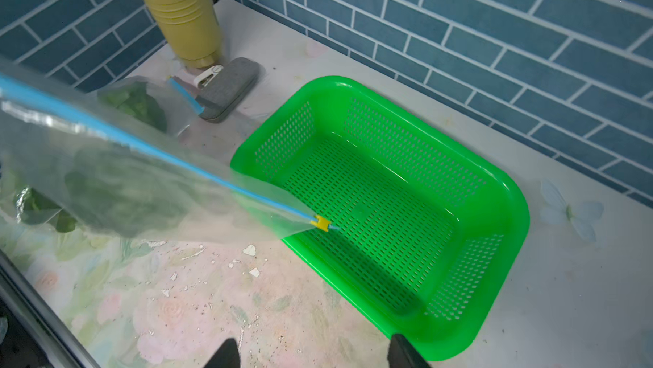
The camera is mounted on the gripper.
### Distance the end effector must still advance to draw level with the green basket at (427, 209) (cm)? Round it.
Around 32 centimeters

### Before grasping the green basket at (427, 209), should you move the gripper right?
Yep

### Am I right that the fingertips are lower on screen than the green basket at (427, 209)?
Yep

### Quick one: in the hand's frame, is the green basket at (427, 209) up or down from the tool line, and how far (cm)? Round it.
Down 11 centimeters

